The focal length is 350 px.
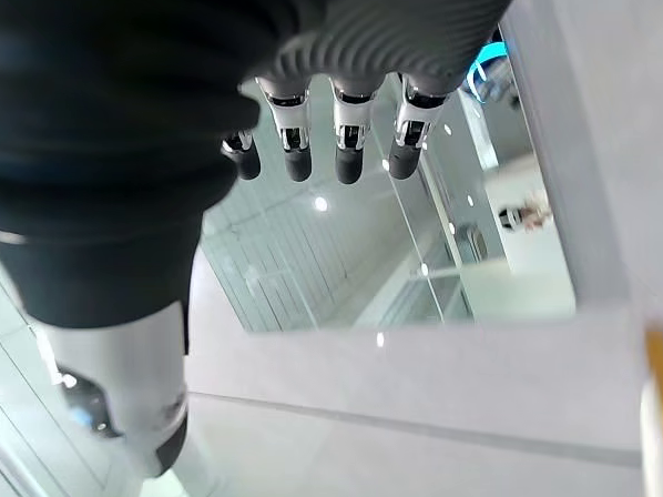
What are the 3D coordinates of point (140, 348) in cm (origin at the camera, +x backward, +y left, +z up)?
(-7.2, 4.0, -2.1)

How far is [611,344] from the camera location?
1.419ft

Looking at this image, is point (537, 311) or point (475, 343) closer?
point (537, 311)

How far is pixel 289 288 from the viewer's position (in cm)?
72.7

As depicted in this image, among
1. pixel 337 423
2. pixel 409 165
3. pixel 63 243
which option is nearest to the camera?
pixel 63 243

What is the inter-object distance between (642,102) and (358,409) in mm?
672

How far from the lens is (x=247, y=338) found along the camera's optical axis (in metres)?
0.832

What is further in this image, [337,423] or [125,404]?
[337,423]

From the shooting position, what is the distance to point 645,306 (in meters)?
0.399

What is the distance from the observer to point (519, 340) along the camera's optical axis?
1.627 feet

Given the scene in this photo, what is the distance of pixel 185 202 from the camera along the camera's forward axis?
2.47 inches

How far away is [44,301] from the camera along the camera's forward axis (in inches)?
2.39

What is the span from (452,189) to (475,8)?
0.402 m

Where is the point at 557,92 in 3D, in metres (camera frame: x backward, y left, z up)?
(-0.367, -0.227, 0.157)

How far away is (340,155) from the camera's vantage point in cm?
18.8

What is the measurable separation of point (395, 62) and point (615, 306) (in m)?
0.466

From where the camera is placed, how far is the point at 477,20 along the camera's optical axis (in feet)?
0.262

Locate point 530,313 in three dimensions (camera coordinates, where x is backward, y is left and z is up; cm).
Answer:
(-47.1, -26.3, -8.6)

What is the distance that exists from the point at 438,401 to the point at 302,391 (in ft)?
1.116

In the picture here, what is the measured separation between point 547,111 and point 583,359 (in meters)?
0.314

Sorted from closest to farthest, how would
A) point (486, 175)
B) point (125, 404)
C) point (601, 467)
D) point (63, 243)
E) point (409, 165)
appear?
point (63, 243), point (125, 404), point (409, 165), point (486, 175), point (601, 467)

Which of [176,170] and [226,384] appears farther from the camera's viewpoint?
[226,384]

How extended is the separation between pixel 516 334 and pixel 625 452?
211 mm
